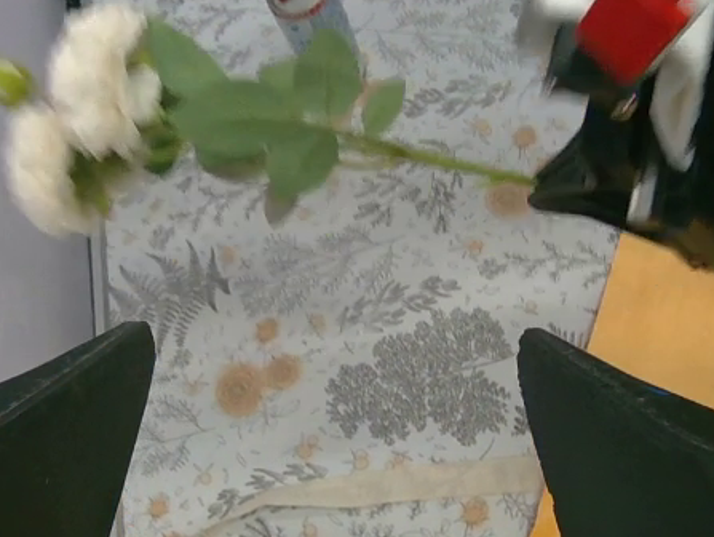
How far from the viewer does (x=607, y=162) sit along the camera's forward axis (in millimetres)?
207

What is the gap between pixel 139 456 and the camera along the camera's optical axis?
1.764 feet

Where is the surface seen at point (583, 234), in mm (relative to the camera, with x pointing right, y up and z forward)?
(180, 27, 503)

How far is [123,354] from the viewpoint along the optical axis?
13.1 centimetres

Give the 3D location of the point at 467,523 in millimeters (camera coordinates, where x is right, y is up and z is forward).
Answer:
(82, -189, 466)

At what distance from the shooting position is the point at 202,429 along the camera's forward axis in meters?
0.532

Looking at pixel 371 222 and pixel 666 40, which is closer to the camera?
pixel 666 40

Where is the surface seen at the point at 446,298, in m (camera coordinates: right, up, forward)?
(0.073, -0.024, 0.514)

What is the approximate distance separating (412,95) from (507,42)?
0.313 feet

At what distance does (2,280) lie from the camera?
516 mm

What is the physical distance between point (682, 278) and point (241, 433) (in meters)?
0.368

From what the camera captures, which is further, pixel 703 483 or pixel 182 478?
pixel 182 478

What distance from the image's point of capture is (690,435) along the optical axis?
83 mm

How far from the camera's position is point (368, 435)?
49.9cm

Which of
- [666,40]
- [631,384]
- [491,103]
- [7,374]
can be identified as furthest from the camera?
[491,103]

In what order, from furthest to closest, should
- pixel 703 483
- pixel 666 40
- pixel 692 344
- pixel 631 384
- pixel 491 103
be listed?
pixel 491 103 → pixel 692 344 → pixel 666 40 → pixel 631 384 → pixel 703 483

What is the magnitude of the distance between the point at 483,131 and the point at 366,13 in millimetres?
173

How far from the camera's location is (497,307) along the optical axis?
0.503 meters

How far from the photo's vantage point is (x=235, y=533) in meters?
0.502

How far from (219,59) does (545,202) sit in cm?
43.7

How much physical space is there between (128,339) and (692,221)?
16.9 cm

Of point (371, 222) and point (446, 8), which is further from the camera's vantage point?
point (446, 8)

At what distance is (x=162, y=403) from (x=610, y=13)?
49.5 centimetres
